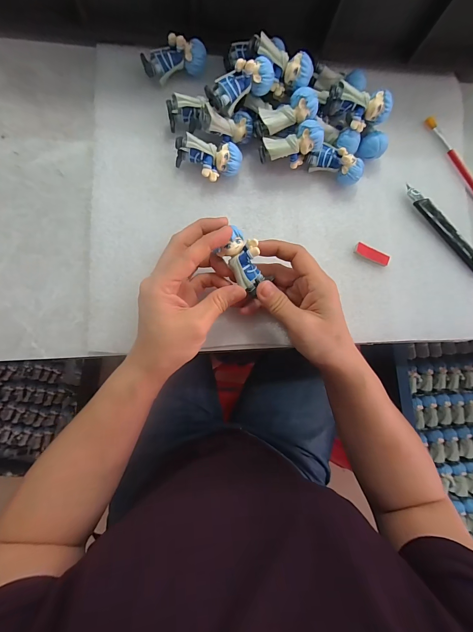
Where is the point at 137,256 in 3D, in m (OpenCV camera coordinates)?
(-0.094, -0.057, 0.287)

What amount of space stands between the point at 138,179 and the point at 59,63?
14.4 cm

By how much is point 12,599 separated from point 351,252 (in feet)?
1.232

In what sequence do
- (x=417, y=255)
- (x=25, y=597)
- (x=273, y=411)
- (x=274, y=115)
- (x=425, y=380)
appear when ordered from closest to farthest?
(x=25, y=597)
(x=274, y=115)
(x=417, y=255)
(x=273, y=411)
(x=425, y=380)

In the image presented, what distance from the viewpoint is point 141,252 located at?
0.288 m

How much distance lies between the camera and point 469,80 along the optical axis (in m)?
0.361

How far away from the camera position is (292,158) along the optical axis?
29.7 cm

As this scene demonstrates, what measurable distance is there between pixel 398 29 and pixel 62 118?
366 mm

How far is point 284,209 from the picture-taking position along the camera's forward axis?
0.312 m

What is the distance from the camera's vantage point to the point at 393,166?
1.092 ft

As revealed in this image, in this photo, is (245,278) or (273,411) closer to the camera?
(245,278)

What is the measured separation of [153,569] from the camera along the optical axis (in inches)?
7.89

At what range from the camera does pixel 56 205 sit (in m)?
0.291

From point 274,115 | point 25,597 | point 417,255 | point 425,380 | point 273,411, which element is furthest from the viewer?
point 425,380

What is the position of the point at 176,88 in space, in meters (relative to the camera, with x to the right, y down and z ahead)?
(-0.063, -0.239, 0.314)

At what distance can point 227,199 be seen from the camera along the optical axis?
0.306 m

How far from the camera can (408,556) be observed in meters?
0.242

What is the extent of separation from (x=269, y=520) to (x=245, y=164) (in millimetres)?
326

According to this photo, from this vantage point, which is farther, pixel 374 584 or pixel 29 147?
pixel 29 147

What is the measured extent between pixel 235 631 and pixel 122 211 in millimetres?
318

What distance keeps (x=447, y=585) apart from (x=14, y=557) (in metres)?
0.320

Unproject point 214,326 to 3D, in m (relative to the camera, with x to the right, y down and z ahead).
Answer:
(-0.021, 0.010, 0.283)

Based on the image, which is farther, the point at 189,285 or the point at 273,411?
the point at 273,411
